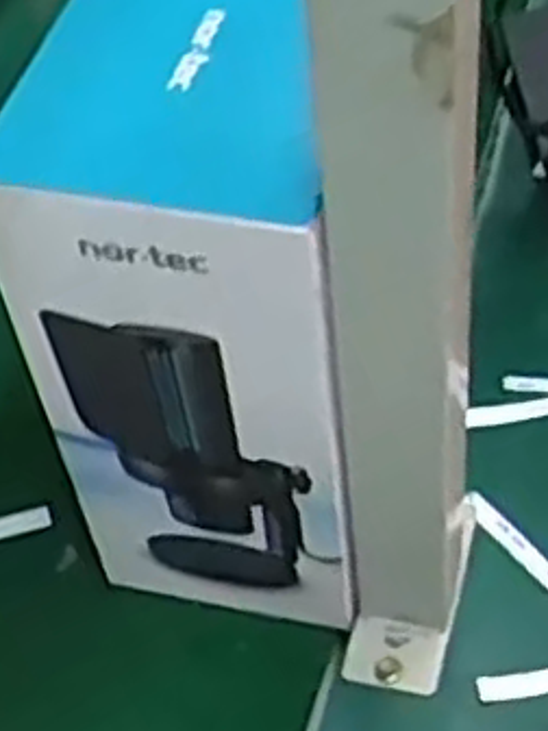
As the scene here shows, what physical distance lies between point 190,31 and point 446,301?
0.131 metres

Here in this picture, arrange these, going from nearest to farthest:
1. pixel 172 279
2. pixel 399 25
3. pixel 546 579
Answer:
pixel 399 25
pixel 172 279
pixel 546 579

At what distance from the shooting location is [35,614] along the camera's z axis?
2.001 feet

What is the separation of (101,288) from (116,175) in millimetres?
37

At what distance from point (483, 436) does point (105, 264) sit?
25.7 centimetres

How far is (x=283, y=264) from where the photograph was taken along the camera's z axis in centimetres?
40.7

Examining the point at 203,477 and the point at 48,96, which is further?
the point at 203,477

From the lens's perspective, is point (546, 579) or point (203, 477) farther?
point (546, 579)

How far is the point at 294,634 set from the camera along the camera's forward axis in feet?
1.880

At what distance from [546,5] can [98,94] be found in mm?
367

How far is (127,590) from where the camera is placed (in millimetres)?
595

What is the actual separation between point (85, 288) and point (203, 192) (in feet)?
0.165

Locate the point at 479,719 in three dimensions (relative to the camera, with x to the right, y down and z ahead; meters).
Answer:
(0.084, 0.144, 0.520)

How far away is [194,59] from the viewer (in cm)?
44.9

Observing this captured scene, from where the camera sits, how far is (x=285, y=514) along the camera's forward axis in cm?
50.9

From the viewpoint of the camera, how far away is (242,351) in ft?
1.452

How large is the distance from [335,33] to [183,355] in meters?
0.144

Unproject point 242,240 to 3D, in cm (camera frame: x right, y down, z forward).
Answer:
(-0.9, -3.7, 40.3)

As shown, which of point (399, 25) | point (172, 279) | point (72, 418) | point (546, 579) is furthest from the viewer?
point (546, 579)

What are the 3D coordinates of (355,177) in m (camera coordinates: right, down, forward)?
(0.023, -0.052, 0.371)

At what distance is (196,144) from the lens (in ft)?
1.437

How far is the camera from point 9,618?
612 millimetres

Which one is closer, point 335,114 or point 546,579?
point 335,114
